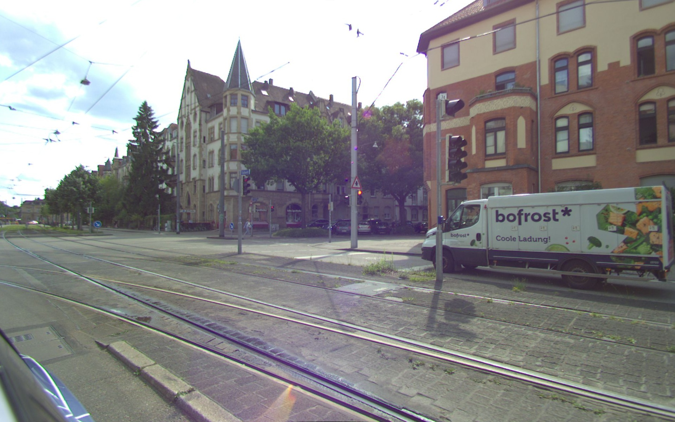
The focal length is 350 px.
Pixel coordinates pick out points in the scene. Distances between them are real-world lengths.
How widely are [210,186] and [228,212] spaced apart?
23.1 ft

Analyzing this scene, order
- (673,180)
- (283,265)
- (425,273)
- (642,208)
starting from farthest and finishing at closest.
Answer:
(673,180)
(283,265)
(425,273)
(642,208)

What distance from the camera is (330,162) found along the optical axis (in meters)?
38.8

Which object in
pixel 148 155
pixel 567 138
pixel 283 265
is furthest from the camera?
pixel 148 155

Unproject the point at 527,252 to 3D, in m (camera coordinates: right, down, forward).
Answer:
(4.96, 1.06, 8.90)

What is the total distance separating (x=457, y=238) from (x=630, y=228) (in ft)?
12.9

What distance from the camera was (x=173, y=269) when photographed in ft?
40.0

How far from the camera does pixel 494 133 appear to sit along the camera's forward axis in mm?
20368

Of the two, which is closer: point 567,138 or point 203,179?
point 567,138

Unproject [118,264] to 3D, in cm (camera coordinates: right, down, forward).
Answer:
(-858, 214, 1407)

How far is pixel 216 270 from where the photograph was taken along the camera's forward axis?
38.3 feet

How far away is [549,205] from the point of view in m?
8.54

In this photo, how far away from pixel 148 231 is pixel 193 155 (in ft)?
43.0

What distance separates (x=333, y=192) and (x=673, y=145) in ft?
136

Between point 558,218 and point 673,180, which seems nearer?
point 558,218

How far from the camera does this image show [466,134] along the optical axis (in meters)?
23.4

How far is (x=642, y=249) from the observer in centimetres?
728

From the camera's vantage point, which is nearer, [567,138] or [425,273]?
[425,273]

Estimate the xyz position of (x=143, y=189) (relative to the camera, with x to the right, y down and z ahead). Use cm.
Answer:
(-2979, -315, 5543)

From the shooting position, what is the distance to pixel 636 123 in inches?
694

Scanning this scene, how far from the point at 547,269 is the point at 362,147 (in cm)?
3385

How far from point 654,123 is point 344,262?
2095 centimetres

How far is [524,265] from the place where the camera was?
9.23 metres
